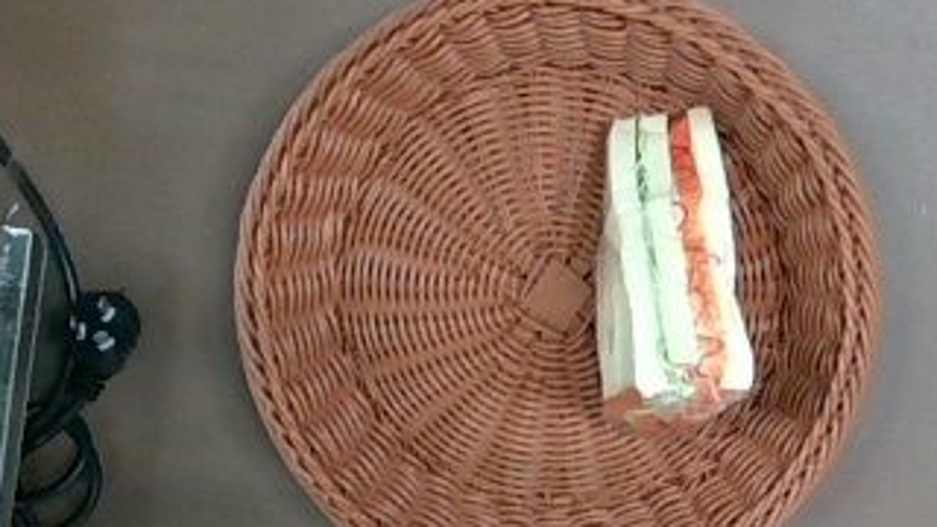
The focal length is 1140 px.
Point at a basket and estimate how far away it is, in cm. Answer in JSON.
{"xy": [402, 288], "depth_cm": 55.8}
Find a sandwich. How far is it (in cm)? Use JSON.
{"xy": [677, 264], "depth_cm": 47.2}
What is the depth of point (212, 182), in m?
0.560
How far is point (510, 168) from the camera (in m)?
0.541
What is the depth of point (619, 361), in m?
0.475
